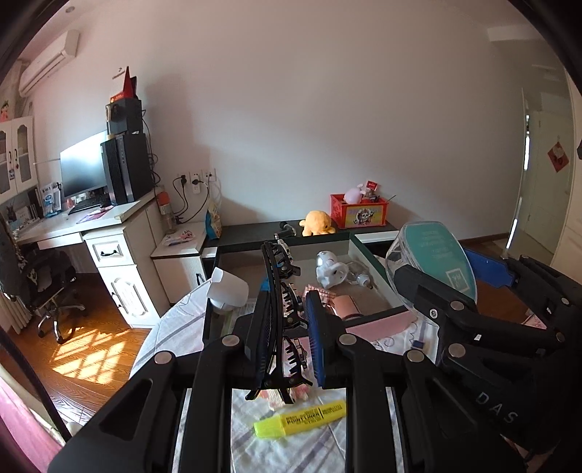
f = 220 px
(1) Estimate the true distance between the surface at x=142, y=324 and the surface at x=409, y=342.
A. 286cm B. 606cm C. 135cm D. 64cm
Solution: C
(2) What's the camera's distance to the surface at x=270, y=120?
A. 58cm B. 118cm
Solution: B
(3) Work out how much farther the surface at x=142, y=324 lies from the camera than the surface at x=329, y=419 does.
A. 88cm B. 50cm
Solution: A
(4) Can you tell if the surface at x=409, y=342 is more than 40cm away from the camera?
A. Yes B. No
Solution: B
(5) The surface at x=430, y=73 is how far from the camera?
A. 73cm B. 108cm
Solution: B
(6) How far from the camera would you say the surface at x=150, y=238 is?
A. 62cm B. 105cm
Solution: B
